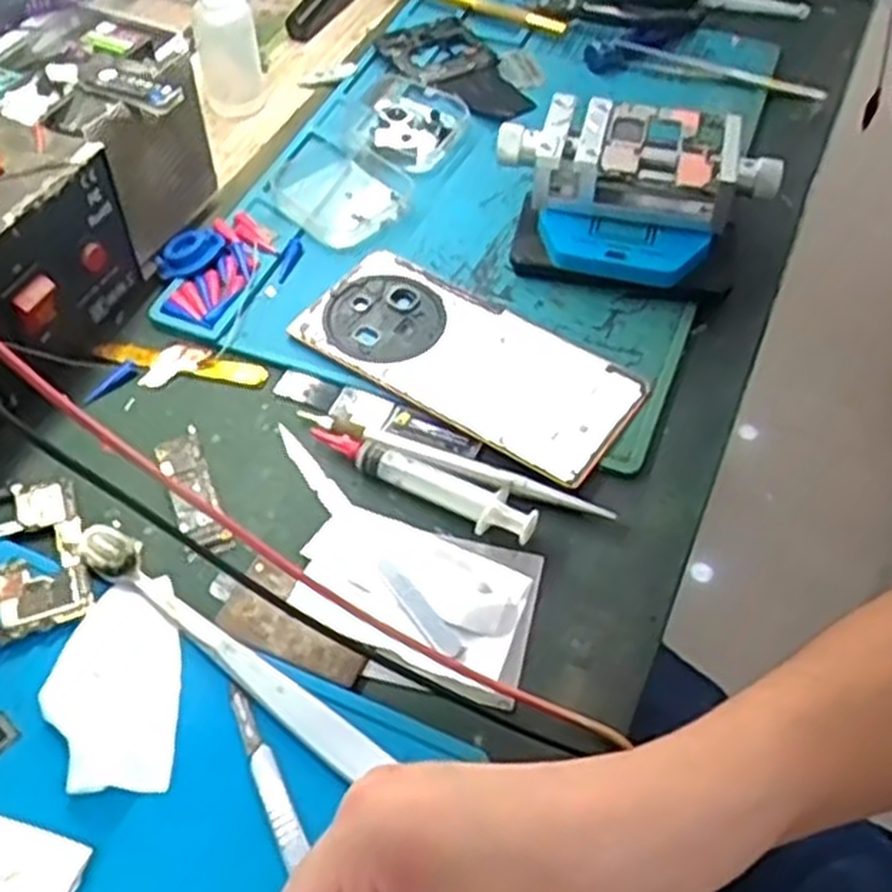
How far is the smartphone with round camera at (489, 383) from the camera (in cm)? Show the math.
Edge pixels: (333, 285), (615, 441)
Real span across the view ≈ 15.2 cm
Apparent span = √((615 - 333)² + (441 - 285)²) = 322 px
Focal length ≈ 940 px
Distance = focal length × real span / apparent span = 940 × 15.2 / 322 = 44.4 cm
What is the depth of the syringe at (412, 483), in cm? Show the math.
Edge pixels: (313, 434), (534, 532)
Real span across the view ≈ 10.2 cm
Apparent span = √((534 - 313)² + (532 - 434)²) = 242 px
Distance = focal length × real span / apparent span = 940 × 10.2 / 242 = 39.6 cm
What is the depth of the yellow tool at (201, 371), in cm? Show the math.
Edge pixels: (96, 348), (268, 378)
Real span across the view ≈ 8.2 cm
Apparent span = √((268 - 96)² + (378 - 348)²) = 175 px
Distance = focal length × real span / apparent span = 940 × 8.2 / 175 = 44.0 cm
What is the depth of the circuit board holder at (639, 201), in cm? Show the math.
Edge pixels: (496, 154), (779, 191)
Real span across the view ≈ 14.5 cm
Apparent span = √((779 - 496)² + (191 - 154)²) = 285 px
Distance = focal length × real span / apparent span = 940 × 14.5 / 285 = 47.8 cm
